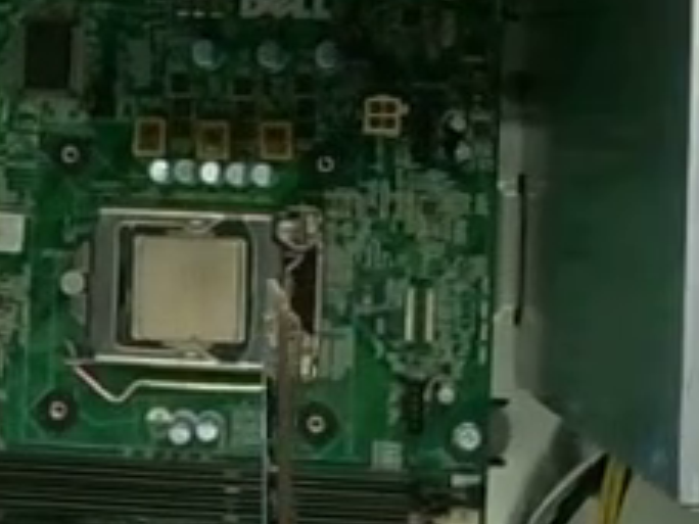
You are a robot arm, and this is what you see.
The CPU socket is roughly 4.9 cm across.
